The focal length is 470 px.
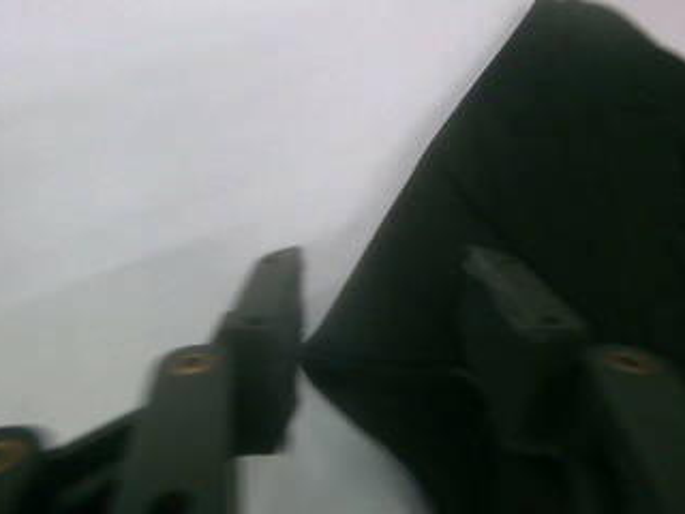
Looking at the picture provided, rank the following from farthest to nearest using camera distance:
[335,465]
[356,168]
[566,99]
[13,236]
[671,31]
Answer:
[671,31]
[566,99]
[356,168]
[13,236]
[335,465]

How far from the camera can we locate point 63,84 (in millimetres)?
137

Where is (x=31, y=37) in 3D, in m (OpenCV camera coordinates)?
(-0.095, -0.067, 0.140)

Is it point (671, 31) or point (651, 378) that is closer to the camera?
point (651, 378)

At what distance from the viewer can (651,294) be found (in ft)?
0.53

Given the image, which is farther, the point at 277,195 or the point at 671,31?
the point at 671,31

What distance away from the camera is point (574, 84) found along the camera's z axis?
18.7 cm

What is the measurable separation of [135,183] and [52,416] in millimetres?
64

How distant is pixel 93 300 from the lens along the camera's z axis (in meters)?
0.12

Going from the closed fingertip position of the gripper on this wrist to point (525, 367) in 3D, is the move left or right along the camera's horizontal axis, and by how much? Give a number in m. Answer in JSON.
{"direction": "right", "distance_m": 0.020}

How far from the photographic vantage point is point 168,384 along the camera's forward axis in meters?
0.06

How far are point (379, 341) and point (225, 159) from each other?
0.07 metres

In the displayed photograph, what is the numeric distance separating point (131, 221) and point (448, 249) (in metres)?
0.09

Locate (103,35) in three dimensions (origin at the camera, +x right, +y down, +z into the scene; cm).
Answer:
(-7.6, -7.1, 14.7)

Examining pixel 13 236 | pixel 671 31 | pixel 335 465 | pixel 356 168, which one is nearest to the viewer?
pixel 335 465

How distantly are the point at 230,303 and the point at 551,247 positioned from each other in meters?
0.10

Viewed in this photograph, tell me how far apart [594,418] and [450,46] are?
16.3 cm

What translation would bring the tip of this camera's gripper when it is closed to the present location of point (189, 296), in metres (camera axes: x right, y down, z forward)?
(-0.049, 0.003, 0.009)

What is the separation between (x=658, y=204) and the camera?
0.18 metres

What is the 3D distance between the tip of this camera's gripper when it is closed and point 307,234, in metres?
0.03

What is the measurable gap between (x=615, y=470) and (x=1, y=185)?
0.15 metres

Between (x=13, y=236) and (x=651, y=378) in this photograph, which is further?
(x=13, y=236)

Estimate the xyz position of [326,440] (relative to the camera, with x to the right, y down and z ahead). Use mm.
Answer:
(-3, 39, 99)

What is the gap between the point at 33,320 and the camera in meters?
0.11

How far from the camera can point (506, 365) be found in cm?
7.8

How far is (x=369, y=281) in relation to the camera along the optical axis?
0.393 ft

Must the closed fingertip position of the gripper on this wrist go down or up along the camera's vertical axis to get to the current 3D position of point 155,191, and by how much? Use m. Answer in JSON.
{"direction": "up", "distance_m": 0.026}
